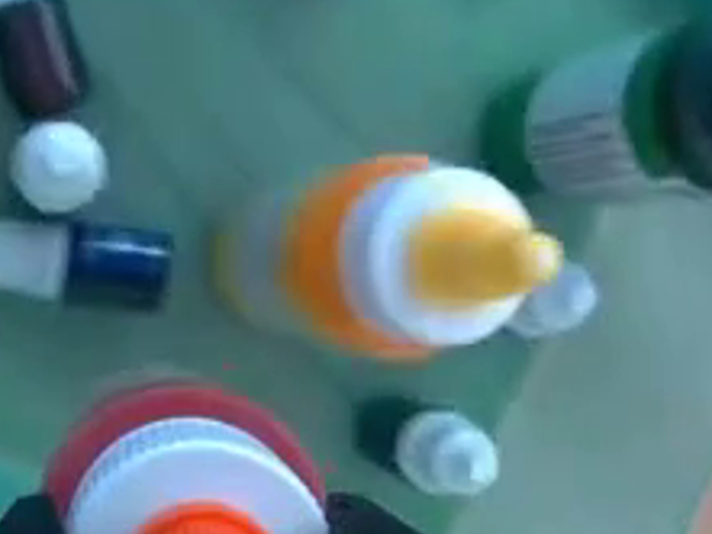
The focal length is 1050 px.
What is the distance between the camera and the spot at pixel (11,468)? approximately 9.3 inches
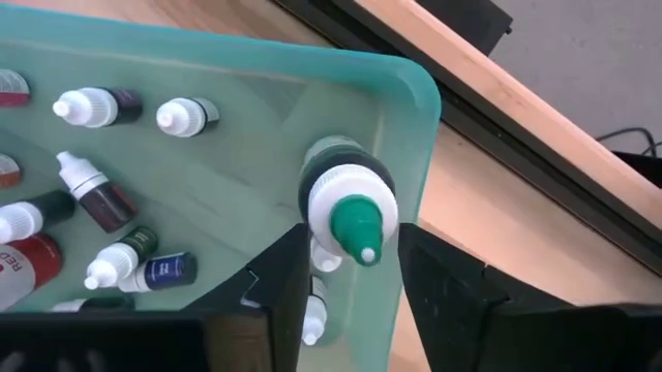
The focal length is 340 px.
What is the distance between the camera and the spot at pixel (505,151)? approximately 7.3 inches
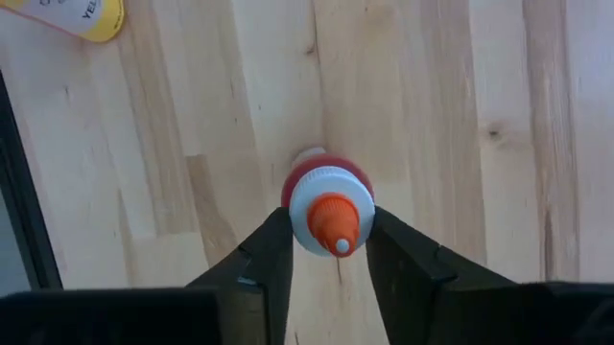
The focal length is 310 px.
What is the distance between the camera and the spot at pixel (557,129)? approximately 7.3 inches
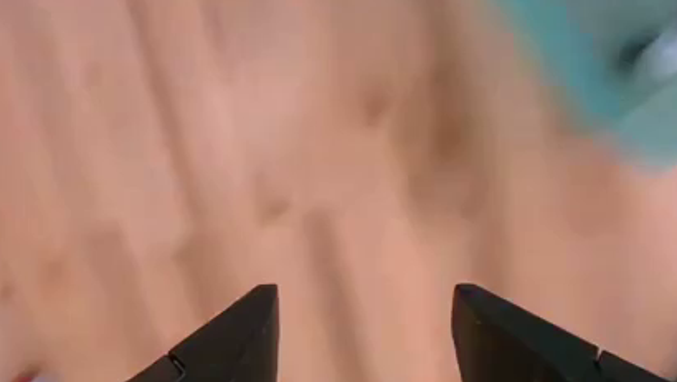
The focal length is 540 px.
What is the distance between the camera and the spot at pixel (149,210)? approximately 13.0 inches
